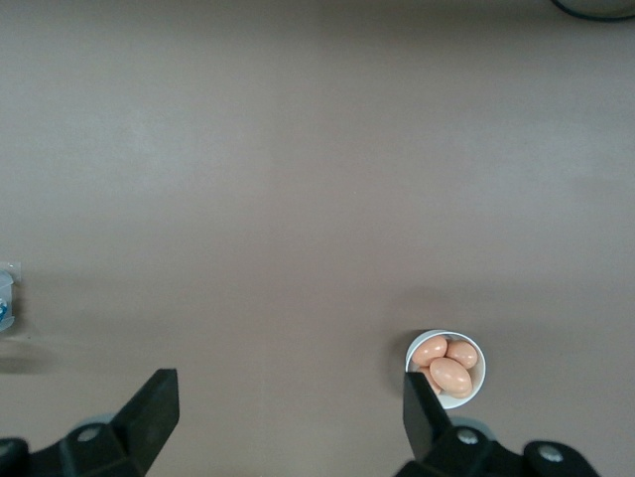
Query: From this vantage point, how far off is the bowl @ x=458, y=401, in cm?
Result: 56.4 centimeters
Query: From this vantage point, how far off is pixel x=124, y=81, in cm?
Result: 55.2 centimeters
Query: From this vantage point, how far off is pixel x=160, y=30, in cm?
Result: 54.5 centimeters
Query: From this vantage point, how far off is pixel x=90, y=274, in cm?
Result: 58.2 centimeters
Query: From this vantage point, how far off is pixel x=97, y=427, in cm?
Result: 10.8 centimeters
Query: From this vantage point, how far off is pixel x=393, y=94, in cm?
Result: 56.1 centimeters
